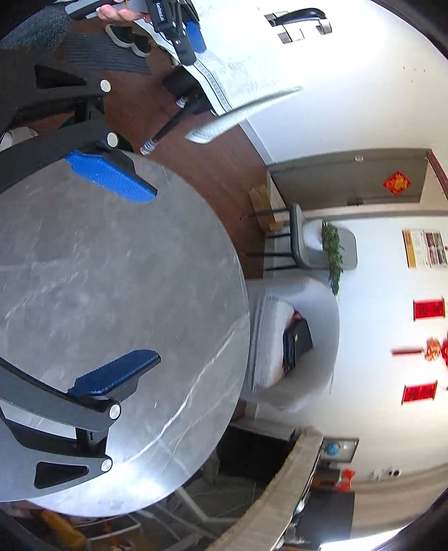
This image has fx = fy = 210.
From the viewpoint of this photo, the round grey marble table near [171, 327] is 24 cm away.
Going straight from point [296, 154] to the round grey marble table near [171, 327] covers 237 cm.
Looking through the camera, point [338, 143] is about 160 cm away.
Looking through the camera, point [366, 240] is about 138 cm away.
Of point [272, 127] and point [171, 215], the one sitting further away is point [272, 127].
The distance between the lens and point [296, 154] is 193 cm.
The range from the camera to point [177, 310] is 26 cm.
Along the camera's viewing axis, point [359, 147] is 152 cm out.
